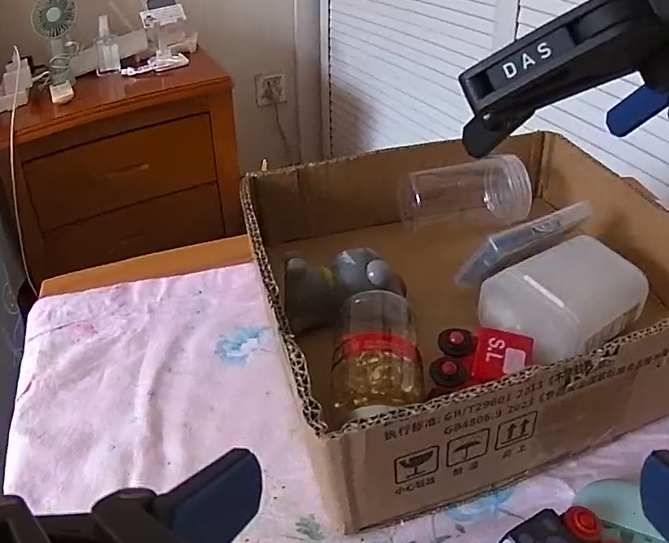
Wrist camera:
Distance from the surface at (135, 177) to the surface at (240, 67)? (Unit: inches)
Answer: ~20.9 in
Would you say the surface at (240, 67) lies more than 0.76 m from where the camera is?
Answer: Yes
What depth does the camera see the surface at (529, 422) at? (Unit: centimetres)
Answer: Its depth is about 25.4 cm.
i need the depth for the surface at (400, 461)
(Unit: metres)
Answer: It's 0.240 m away.
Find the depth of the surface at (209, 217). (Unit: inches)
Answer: Around 49.3 in.
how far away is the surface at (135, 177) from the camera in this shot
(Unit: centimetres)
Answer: 112.7 cm, roughly.
